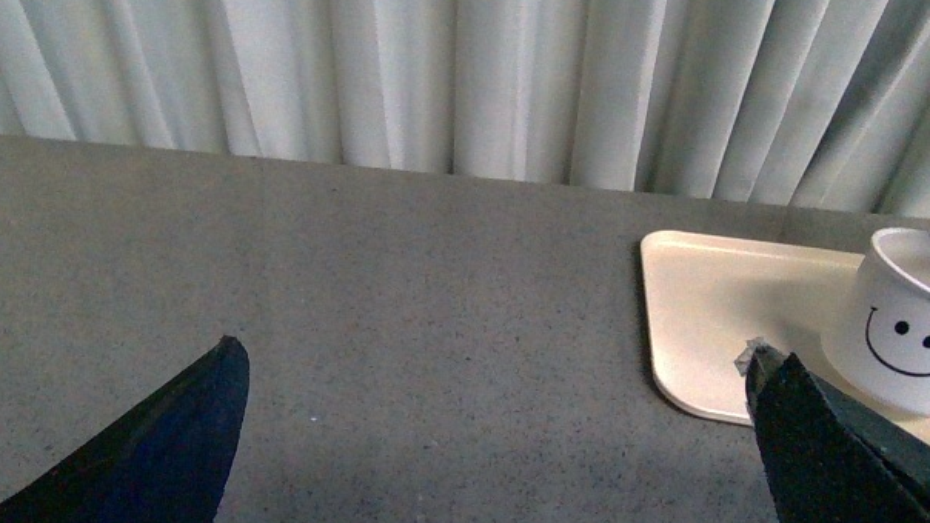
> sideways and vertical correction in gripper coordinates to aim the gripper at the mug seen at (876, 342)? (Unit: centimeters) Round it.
It's 28 cm to the right and 19 cm down in the gripper's frame.
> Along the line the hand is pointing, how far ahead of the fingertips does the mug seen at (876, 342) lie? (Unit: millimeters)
Roughly 227 mm ahead of the tips.
